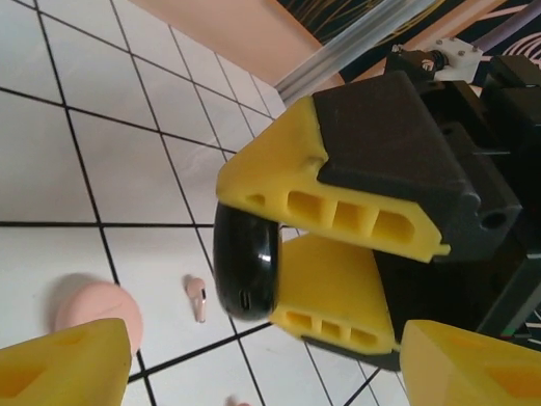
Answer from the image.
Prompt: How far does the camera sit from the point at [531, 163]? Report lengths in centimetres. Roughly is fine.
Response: 12 cm

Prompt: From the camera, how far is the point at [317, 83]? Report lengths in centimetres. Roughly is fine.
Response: 82 cm

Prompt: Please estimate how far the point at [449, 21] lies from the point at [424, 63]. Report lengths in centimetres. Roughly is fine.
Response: 64 cm

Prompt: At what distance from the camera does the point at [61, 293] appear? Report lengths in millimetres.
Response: 229 mm

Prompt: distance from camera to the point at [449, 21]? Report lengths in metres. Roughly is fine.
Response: 0.71 m

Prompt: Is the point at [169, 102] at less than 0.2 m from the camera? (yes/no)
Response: no

